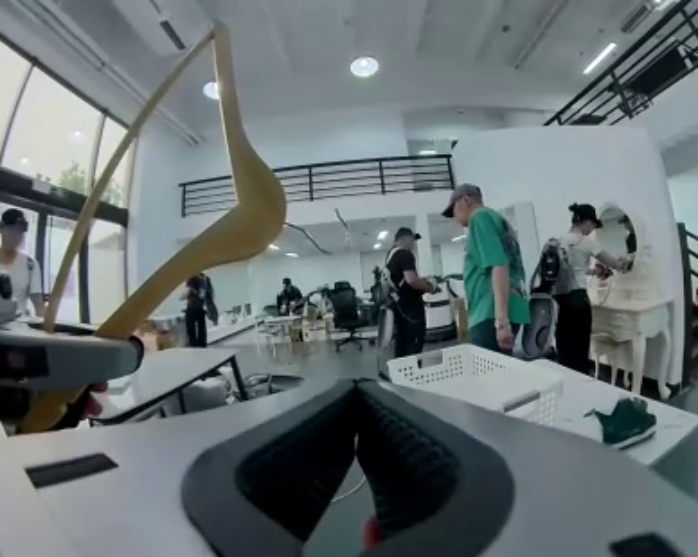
Prompt: the spot at pixel column 272, row 200 vs the spot at pixel column 312, row 360, which is further away
Response: the spot at pixel column 312, row 360

Prompt: I need to know if the basket is closer than 1 m to the camera. Not visible? Then just say NOT_FOUND.
Response: yes

